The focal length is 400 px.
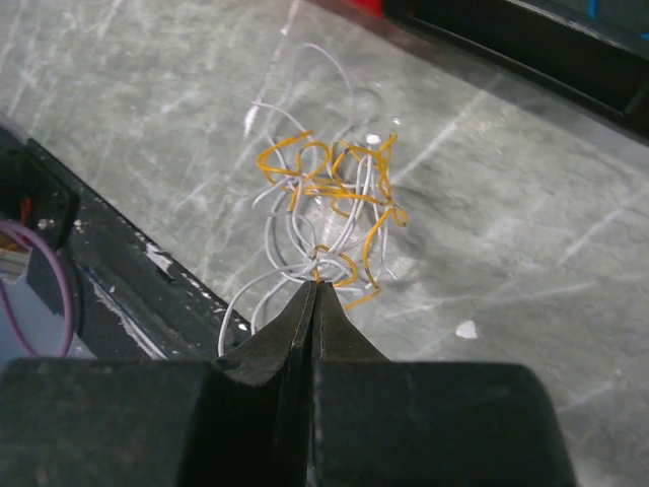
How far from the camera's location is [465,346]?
18.6 cm

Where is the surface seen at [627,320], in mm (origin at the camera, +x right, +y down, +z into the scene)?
(116, 31, 155)

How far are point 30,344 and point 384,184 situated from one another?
1.309ft

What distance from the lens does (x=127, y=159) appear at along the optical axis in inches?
12.51

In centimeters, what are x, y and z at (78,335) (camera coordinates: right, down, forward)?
(-22.3, 8.2, 34.7)

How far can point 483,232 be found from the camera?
182 mm

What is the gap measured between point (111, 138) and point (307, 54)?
0.651ft

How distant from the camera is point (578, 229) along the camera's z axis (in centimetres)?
16.3

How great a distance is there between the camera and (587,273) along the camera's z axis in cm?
16.2

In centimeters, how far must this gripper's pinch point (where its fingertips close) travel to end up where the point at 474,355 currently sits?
8.6

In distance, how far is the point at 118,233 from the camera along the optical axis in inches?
12.69

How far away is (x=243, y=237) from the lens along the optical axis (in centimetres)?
25.5

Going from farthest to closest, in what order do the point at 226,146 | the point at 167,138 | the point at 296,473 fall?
1. the point at 167,138
2. the point at 226,146
3. the point at 296,473

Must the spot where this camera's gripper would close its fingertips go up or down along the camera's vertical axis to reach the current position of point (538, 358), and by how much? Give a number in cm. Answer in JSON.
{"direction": "down", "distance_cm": 3.2}

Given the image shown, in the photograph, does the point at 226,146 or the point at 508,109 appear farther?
the point at 226,146

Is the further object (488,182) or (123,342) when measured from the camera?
(123,342)

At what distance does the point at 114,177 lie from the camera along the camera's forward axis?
0.327 m

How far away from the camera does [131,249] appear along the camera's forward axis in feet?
1.029

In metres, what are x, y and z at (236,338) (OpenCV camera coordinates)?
(-0.062, 0.063, 0.258)

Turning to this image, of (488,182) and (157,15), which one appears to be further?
(157,15)

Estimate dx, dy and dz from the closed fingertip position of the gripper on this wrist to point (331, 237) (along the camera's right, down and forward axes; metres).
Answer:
(0.005, -0.021, 0.073)

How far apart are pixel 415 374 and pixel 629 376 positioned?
16.9 cm

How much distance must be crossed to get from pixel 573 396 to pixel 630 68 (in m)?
0.125

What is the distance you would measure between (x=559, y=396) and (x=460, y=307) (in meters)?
0.053

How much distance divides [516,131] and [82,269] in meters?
0.350

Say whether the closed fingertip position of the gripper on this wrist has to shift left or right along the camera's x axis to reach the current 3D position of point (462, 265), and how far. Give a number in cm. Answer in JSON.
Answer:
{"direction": "right", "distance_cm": 6.7}

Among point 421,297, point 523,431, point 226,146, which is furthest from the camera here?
point 226,146
